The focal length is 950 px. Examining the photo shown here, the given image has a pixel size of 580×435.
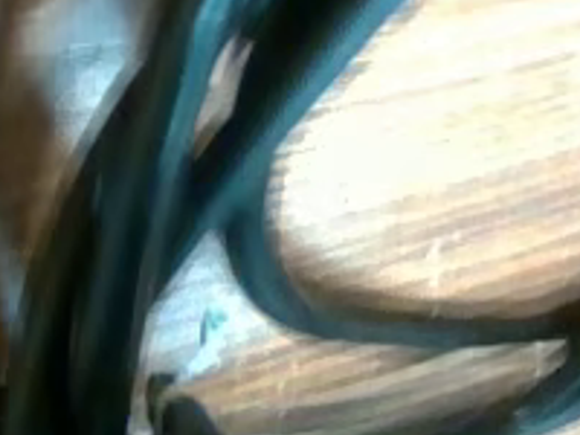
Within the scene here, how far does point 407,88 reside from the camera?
9.8cm

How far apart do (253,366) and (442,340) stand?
0.093 ft

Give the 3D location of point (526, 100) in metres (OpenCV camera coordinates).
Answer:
(0.025, -0.013, 0.107)

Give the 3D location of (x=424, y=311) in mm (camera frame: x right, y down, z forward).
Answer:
(16, 11, 125)

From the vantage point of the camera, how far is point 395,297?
12.0cm

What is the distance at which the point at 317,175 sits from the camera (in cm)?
10.0

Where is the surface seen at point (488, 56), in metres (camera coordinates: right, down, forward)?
(0.020, -0.017, 0.100)

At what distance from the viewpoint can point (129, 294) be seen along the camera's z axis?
0.087 metres

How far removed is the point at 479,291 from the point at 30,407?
0.204 feet

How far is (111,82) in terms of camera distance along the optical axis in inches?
3.12

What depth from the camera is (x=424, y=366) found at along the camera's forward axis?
132mm

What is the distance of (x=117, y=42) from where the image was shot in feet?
0.252

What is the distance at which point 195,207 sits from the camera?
90 mm

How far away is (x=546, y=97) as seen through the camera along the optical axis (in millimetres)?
109

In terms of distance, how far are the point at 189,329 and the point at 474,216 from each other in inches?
1.45

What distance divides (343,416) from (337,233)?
0.034m
